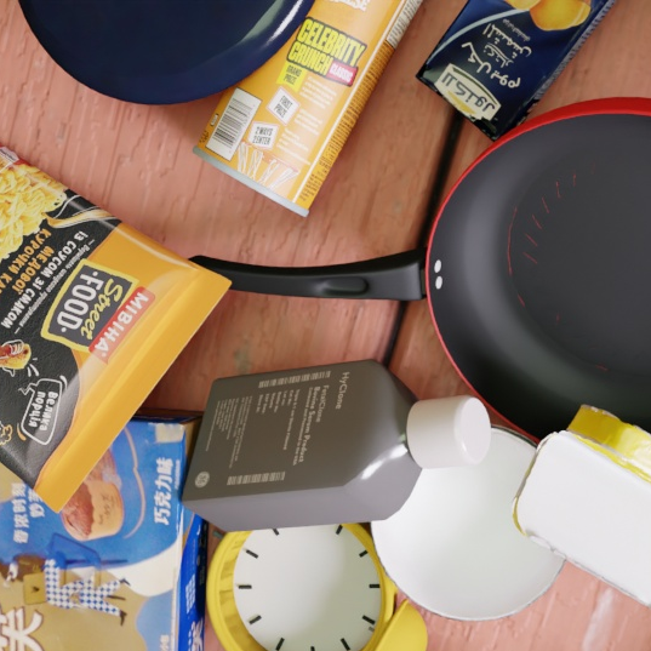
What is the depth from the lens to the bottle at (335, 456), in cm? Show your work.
Edges: (191, 452), (491, 433)
Physical size parallel to the image plane ~ 16.5 cm
Apparent size = sqrt((491 - 191)**2 + (452 - 433)**2) = 301 px
Focal length ~ 1110 px
Distance from the camera = focal length * physical size / apparent size = 1110 * 16.5 / 301 = 60.8 cm
